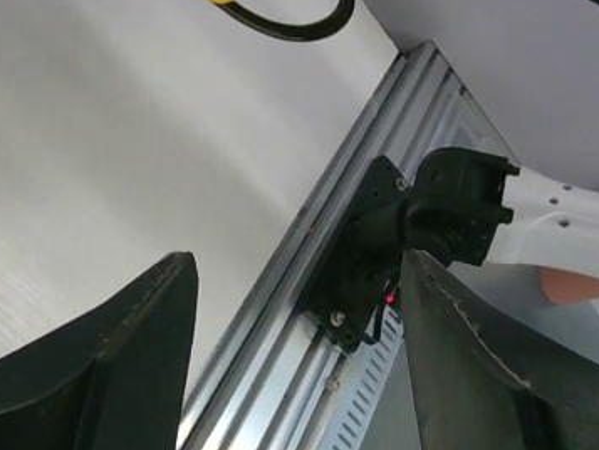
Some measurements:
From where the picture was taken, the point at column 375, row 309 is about 58.3 cm away.
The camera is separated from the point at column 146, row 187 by 46.9 cm.
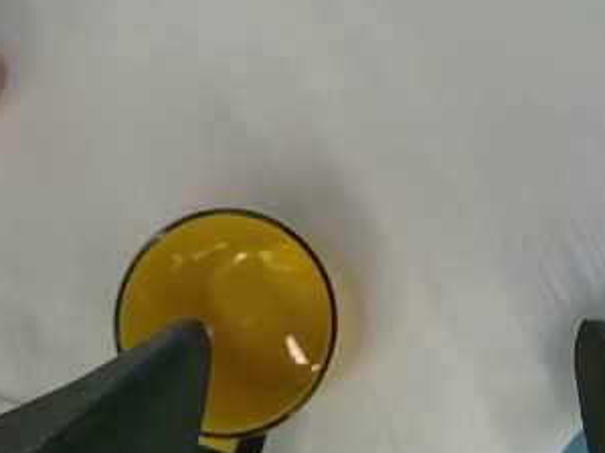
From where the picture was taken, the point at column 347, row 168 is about 39.3 cm away.
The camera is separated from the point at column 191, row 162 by 41.1 cm.
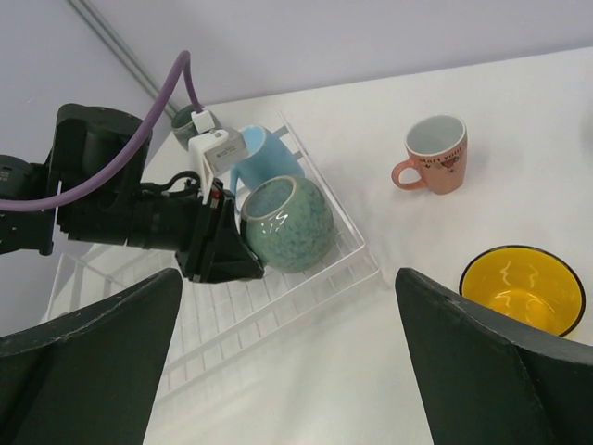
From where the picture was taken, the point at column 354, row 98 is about 67.9 cm away.
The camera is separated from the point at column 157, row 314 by 12.4 cm.
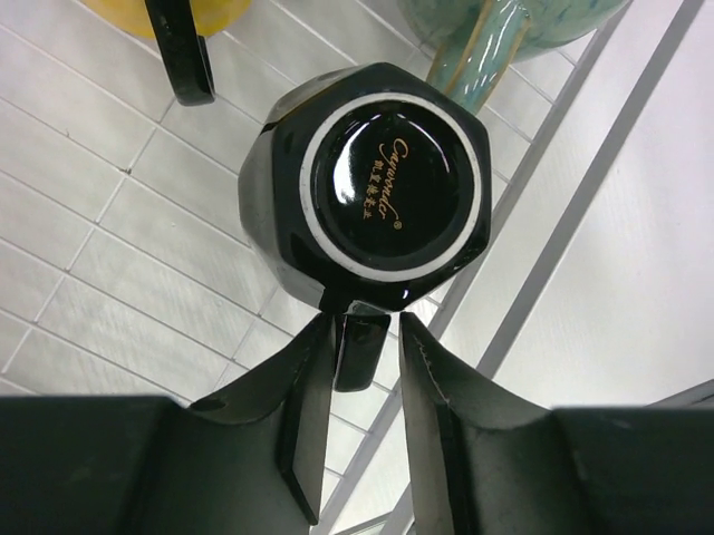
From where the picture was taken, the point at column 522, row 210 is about 29.1 cm away.
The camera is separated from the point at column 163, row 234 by 24.1 cm.
